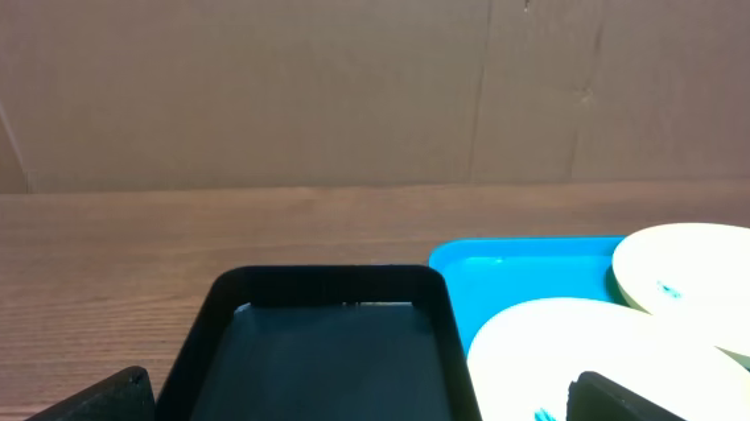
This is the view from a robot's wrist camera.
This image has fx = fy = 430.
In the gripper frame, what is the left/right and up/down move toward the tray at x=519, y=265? right by 15.8 cm, down by 14.1 cm
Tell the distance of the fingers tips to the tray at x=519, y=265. 37.0 cm
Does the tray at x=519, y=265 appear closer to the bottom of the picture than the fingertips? no
